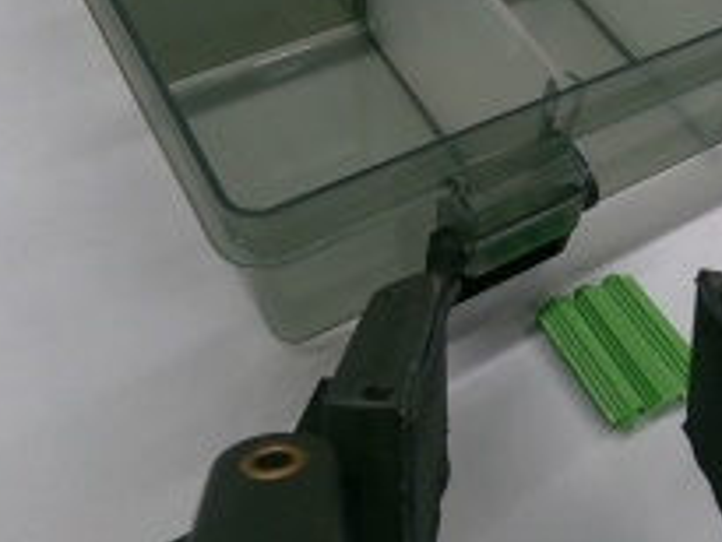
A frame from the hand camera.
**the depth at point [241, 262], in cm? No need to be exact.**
10

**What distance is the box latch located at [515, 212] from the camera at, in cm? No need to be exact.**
11

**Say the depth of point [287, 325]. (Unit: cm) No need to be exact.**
12

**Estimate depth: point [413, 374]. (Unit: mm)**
74

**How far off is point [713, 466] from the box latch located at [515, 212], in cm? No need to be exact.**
4

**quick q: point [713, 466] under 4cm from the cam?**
Nope

